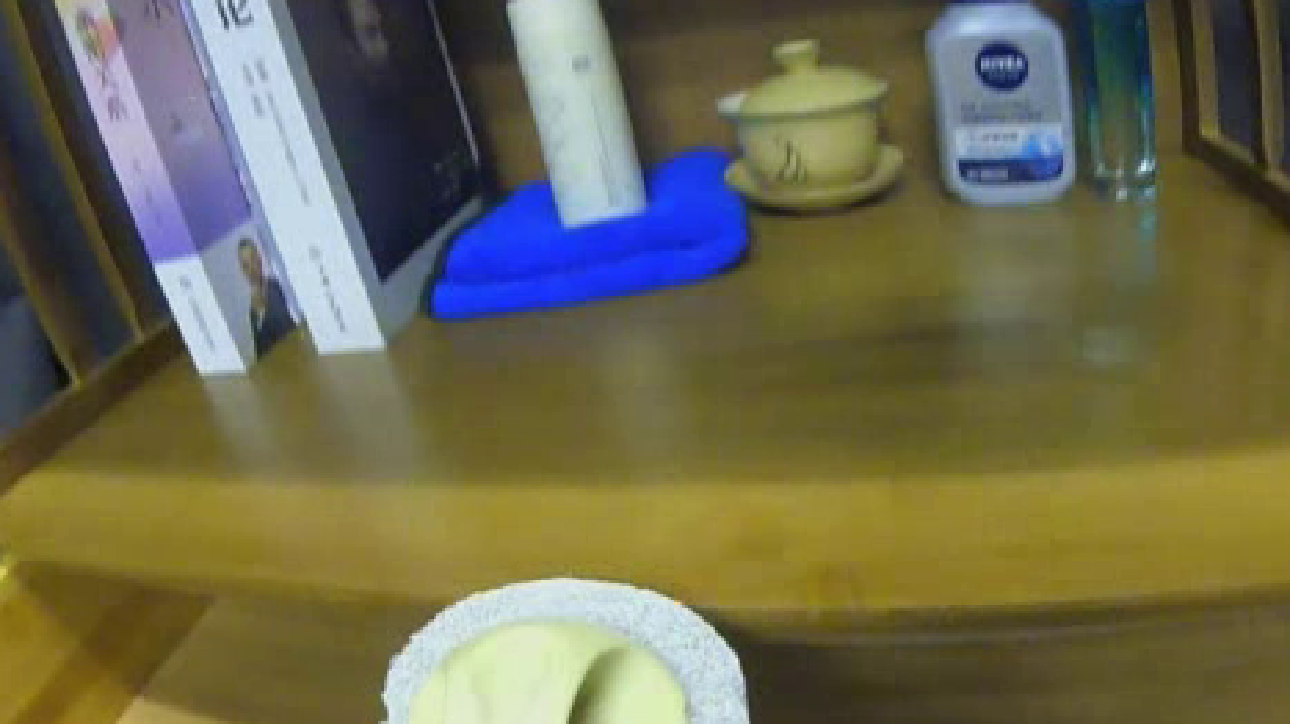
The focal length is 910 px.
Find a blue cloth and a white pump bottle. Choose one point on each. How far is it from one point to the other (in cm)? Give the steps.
Blue cloth: at (515, 269), depth ≈ 38.3 cm
White pump bottle: at (553, 12), depth ≈ 37.5 cm
Offset in the image plane ≈ 13.8 cm
Depth offset = 38.3 - 37.5 = 0.8 cm
Straight-line distance = sqrt(offset in the image plane^2 + depth offset^2) = sqrt(13.8^2 + 0.8^2) = 13.8 cm
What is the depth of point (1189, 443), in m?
0.19
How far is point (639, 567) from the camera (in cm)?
21.7
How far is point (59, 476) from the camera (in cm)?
35.0
